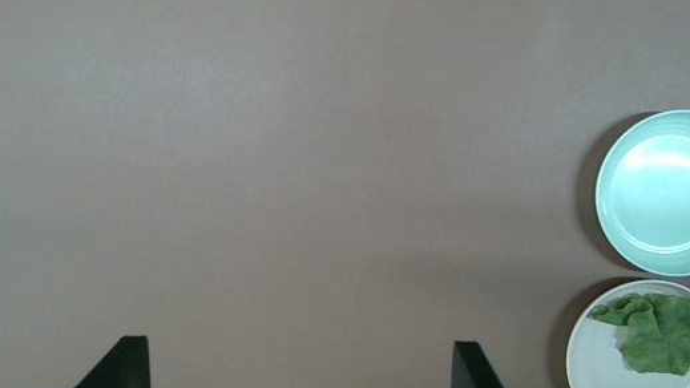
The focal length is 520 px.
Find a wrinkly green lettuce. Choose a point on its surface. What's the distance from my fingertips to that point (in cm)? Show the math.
Where the fingertips would meet: at (301, 366), depth ≈ 16.4 cm
Wrinkly green lettuce: at (670, 328), depth ≈ 62.0 cm
Ahead = object depth - fingertip depth = 62.0 - 16.4 = 45.6 cm
Right of the fingertips ≈ 42.0 cm
Down from the fingertips ≈ 12.9 cm
Total distance = √(ahead² + right² + down²) = √(45.6² + 42.0² + 12.9²) = 63.3 cm
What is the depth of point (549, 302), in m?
0.637
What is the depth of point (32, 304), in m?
0.646
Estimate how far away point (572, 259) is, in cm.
63.4
